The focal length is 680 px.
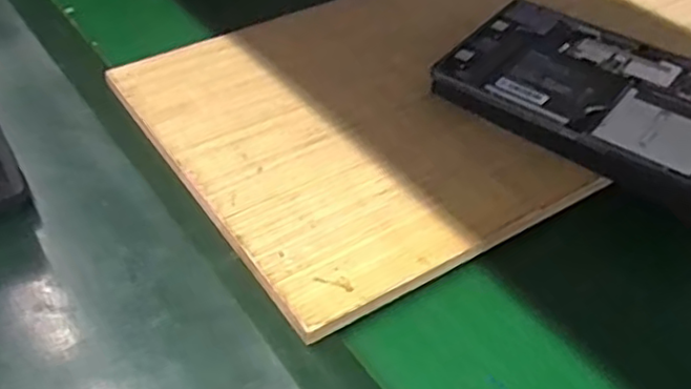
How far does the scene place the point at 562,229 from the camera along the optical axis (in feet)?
1.85

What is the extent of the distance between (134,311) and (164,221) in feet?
0.27

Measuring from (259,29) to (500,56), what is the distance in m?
0.24

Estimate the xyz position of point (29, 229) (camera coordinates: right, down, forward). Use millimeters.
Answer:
(-248, 28, 512)

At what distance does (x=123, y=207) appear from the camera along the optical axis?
521mm

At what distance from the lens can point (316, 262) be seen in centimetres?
47.6

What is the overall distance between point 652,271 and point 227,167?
0.34 meters

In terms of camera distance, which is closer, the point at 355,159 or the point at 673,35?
the point at 355,159

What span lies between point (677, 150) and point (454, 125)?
165 millimetres

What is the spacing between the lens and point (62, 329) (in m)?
0.45

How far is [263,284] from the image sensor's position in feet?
1.53

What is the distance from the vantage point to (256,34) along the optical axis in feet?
2.26

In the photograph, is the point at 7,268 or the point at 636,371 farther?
the point at 636,371

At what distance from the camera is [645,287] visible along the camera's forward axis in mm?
564

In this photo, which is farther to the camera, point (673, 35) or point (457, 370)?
point (673, 35)

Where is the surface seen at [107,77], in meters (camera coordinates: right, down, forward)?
(-0.226, -0.111, 0.624)

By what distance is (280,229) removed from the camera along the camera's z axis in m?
0.50

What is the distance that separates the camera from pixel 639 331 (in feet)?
1.89

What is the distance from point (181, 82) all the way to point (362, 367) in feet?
1.06

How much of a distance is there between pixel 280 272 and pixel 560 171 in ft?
0.76

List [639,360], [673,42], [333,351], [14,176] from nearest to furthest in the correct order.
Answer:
[333,351] < [14,176] < [639,360] < [673,42]

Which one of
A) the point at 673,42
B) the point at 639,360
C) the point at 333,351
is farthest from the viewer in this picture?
the point at 673,42

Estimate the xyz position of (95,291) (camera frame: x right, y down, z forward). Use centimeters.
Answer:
(-17.9, 7.0, 47.3)
